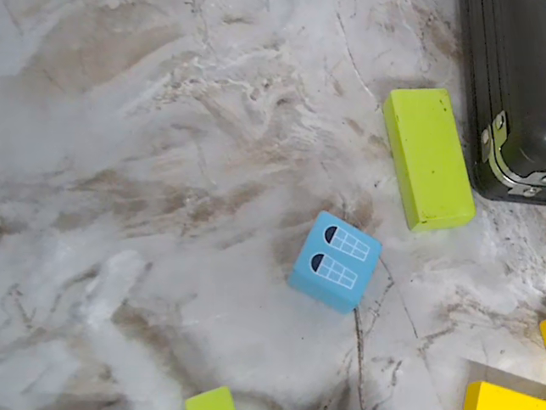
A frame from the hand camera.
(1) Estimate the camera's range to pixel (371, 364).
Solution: 23.8 centimeters.
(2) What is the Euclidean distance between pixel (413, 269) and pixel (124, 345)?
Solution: 12.0 centimeters.
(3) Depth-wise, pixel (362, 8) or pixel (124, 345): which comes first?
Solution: Pixel (124, 345).
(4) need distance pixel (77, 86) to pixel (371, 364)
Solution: 15.5 centimeters.
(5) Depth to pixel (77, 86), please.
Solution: 26.5 centimeters.
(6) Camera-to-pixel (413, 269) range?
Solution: 25.5 centimeters.
